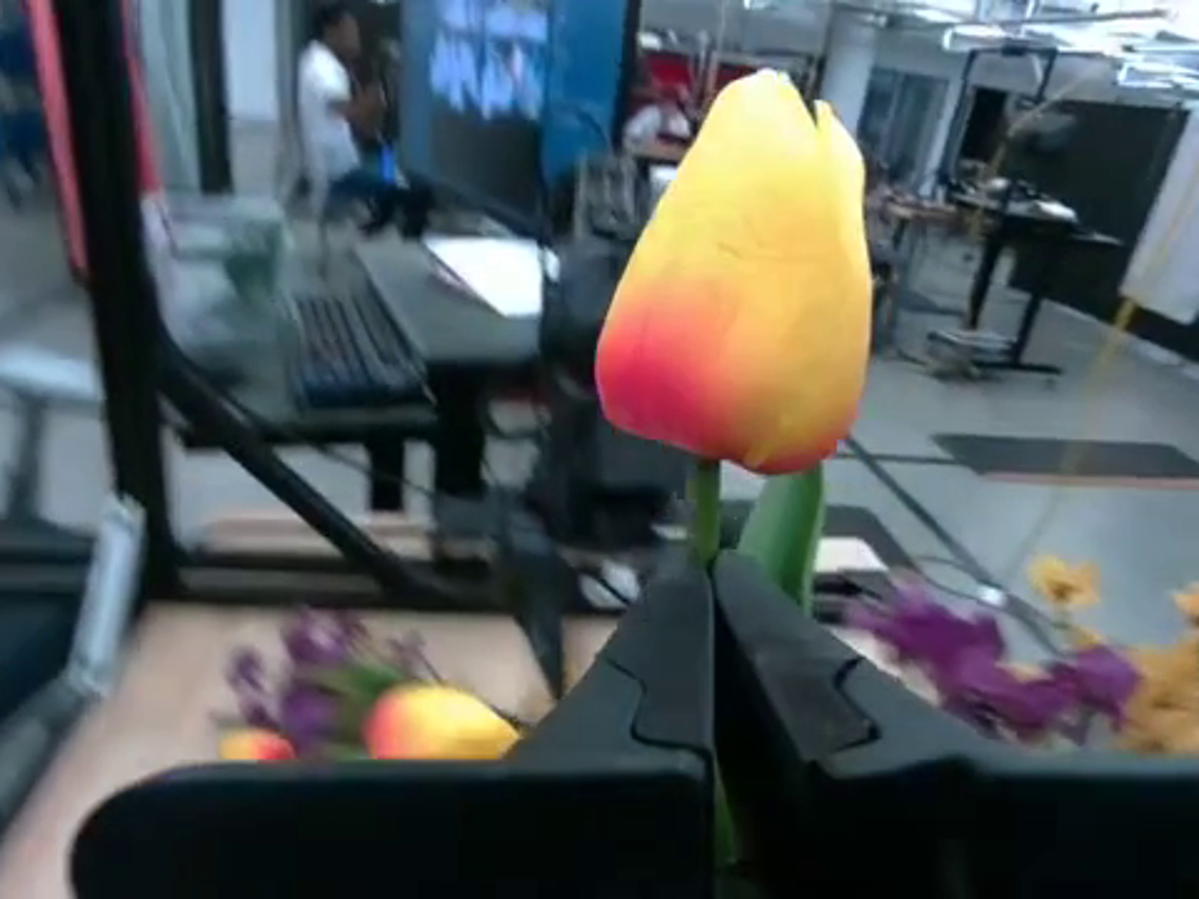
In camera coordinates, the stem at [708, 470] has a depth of 10.7 centimetres.
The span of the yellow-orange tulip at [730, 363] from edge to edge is 2.9 centimetres.
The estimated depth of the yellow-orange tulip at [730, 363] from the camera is 9.3 centimetres.
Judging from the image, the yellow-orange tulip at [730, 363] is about 4.7 centimetres long.
